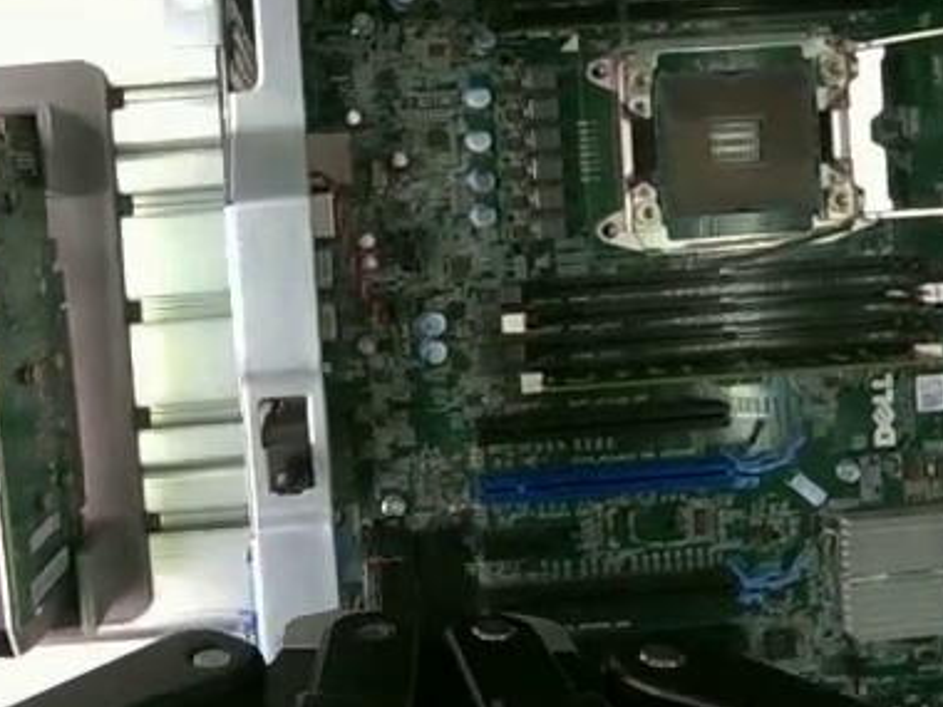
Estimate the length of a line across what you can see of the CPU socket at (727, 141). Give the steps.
Physical span ≈ 7.8 cm
Edge pixels: (620, 147), (840, 136)
Span in the image = √((840 - 620)² + (147 - 136)²) = 220 px
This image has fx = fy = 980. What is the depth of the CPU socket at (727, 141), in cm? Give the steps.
Depth = focal length · physical span / span in the image = 980 · 7.8 / 220 = 34.7 cm
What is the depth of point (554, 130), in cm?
34.0
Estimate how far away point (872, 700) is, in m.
0.352
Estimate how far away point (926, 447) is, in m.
0.350
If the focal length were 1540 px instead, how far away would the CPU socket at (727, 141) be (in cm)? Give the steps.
Depth = focal length · physical span / span in the image = 1540 · 7.8 / 220 = 54.6 cm
